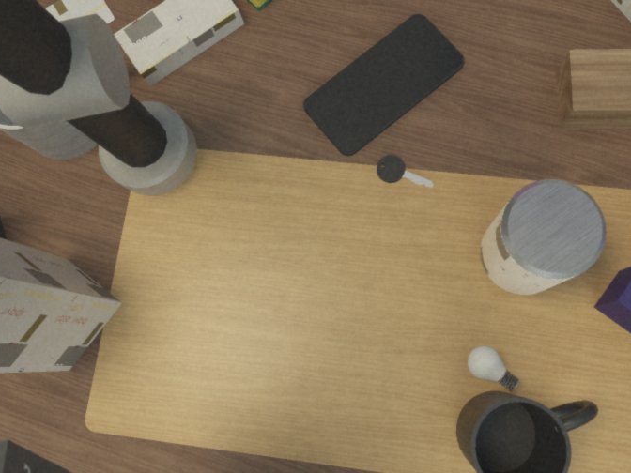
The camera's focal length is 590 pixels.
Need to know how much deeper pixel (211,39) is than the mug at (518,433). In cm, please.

10.5

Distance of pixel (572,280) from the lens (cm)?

51.2

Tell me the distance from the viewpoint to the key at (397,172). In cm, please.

54.8

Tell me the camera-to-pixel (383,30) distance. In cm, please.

58.3

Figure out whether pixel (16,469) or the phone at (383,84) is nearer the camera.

pixel (16,469)

